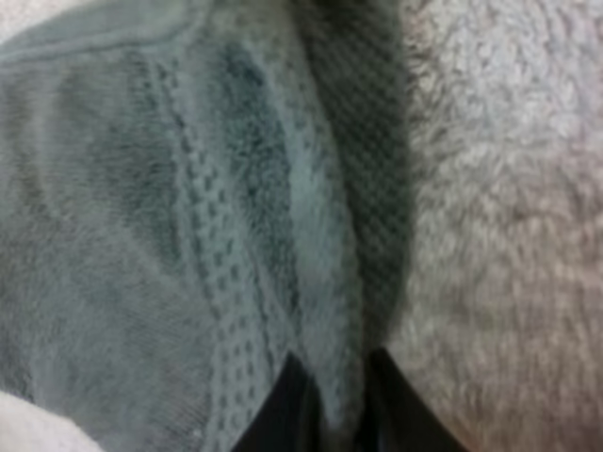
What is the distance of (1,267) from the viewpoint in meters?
0.181
